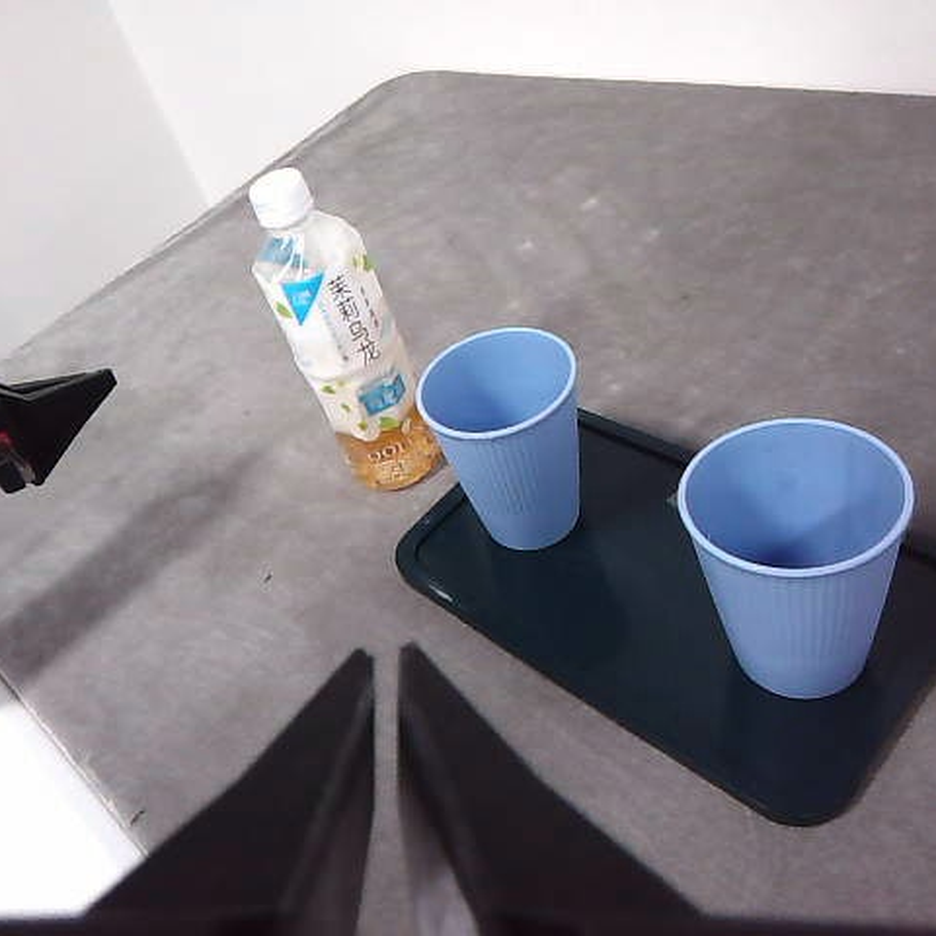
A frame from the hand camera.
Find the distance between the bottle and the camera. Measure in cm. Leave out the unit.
45.7
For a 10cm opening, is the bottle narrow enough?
Yes.
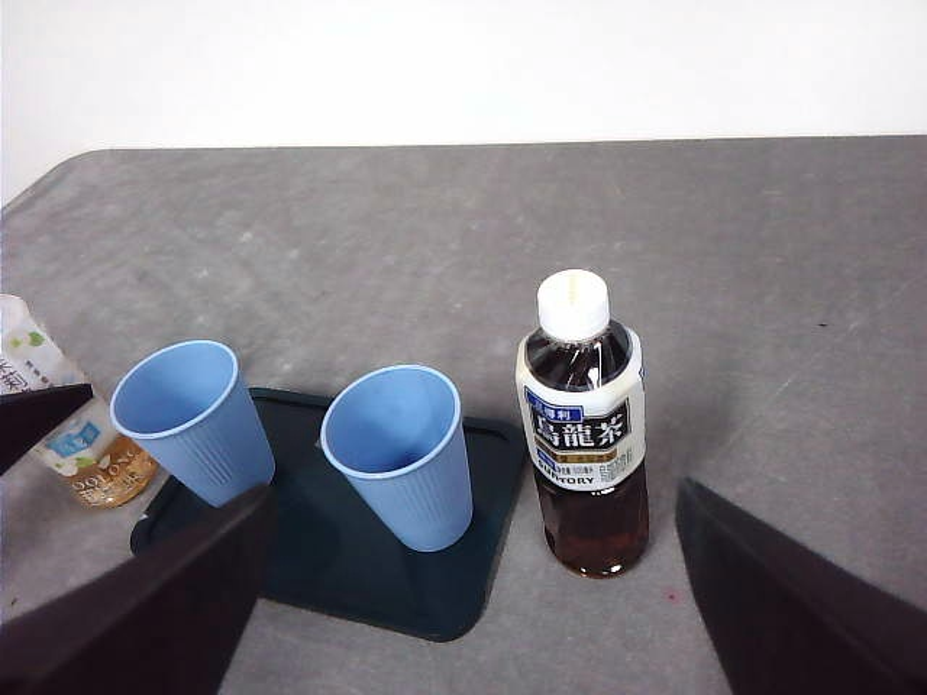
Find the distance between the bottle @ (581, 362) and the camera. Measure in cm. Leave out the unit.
28.6
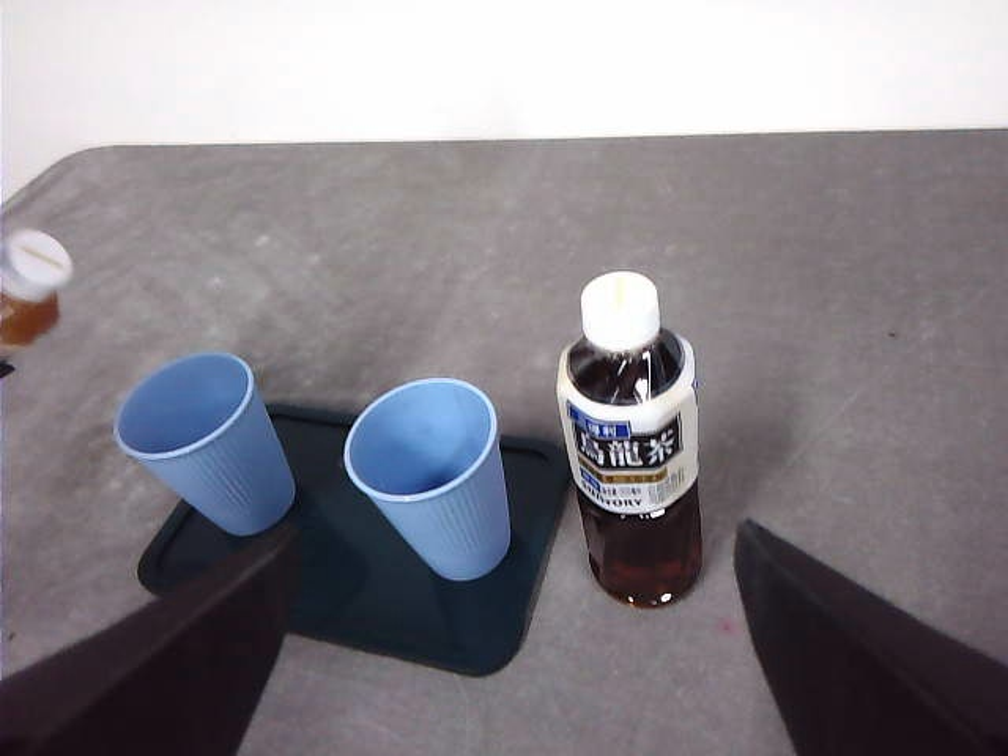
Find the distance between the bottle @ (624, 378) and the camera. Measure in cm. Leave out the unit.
28.4
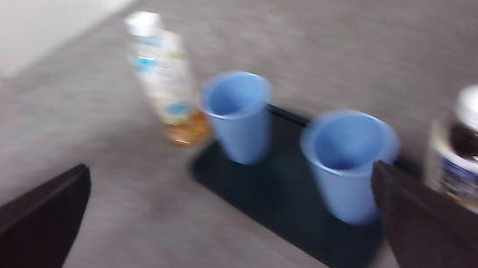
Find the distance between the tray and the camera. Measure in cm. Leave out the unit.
49.3
